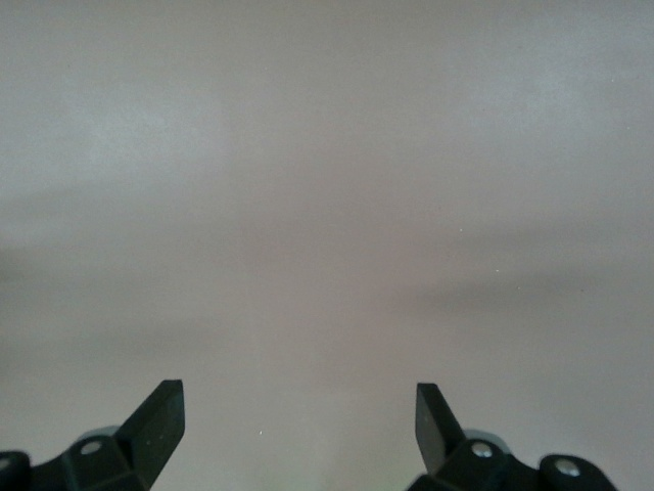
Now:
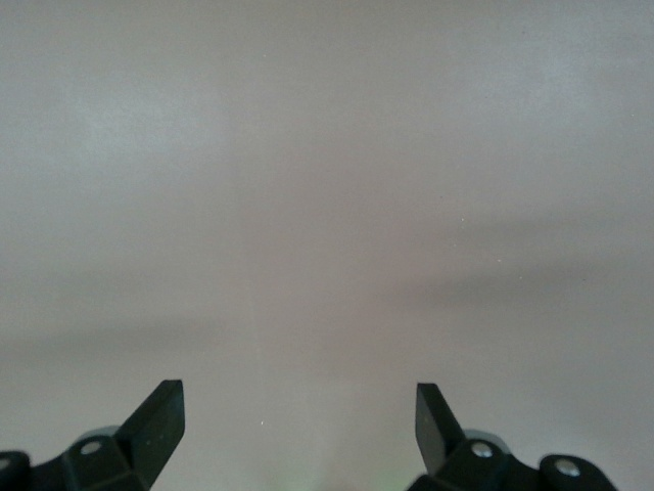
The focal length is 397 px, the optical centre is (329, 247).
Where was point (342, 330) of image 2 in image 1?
[342, 339]
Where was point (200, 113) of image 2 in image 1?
[202, 124]
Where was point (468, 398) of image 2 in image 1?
[466, 406]
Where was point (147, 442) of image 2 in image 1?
on the gripper
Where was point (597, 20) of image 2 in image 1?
[592, 36]
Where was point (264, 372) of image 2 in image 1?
[263, 380]
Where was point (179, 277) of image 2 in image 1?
[180, 286]
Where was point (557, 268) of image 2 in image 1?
[554, 278]
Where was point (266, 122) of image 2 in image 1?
[267, 133]
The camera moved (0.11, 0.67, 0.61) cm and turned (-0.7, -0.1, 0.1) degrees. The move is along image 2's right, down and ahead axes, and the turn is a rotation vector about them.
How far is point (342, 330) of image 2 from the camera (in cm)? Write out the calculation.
Same point in image 1: (342, 339)
Lens distortion: small
Without the rotation = (342, 339) rotated by (0.7, 0.1, -0.1) degrees = (343, 334)
Parallax in y = 334 - 330 = 4 px, too small to triangulate
Depth by eye ≈ 57.3 cm
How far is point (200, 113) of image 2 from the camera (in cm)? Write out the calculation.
Same point in image 1: (202, 124)
Lens distortion: small
Without the rotation = (202, 124) rotated by (0.7, 0.1, -0.1) degrees = (202, 119)
Parallax in y = 119 - 113 = 6 px, too small to triangulate
Depth by eye ≈ 50.6 cm
